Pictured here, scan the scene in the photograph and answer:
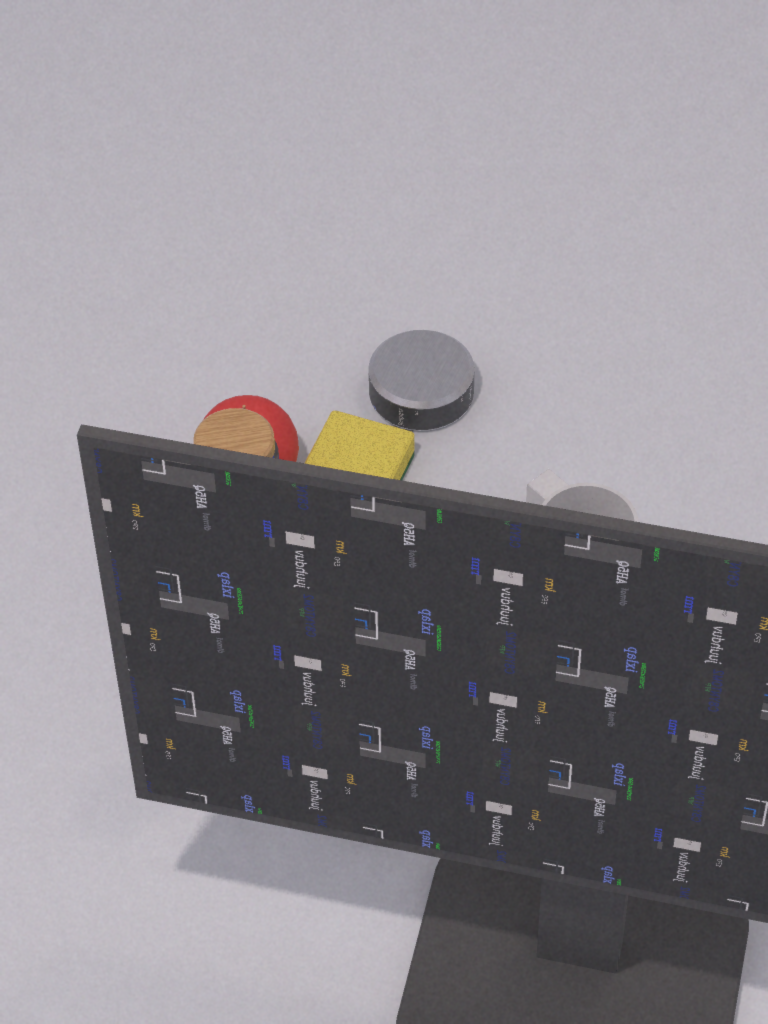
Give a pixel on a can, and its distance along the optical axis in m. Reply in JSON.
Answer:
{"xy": [421, 380], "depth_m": 2.027}

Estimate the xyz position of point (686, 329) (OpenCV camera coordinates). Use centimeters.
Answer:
(25.0, -15.1, 210.6)

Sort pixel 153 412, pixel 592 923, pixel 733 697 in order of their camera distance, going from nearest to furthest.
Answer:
pixel 733 697
pixel 592 923
pixel 153 412

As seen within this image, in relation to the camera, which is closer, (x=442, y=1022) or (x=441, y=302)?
(x=442, y=1022)

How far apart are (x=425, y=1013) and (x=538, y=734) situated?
0.29 meters

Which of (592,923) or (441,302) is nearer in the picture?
(592,923)

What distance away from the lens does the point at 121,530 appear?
56.89 inches

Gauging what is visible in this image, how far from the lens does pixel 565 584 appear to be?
1.39m

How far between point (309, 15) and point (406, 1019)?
103.8 cm

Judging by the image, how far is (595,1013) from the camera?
67.07 inches

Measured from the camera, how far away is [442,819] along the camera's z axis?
160.3 cm

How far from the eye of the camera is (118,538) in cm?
145.2

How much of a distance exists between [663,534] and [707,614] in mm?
66

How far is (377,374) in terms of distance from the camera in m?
2.03

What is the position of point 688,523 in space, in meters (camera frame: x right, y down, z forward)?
(0.236, 0.009, 1.977)

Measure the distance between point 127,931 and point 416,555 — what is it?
0.49 metres

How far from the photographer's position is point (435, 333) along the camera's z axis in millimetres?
2059

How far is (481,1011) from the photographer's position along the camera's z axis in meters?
1.71
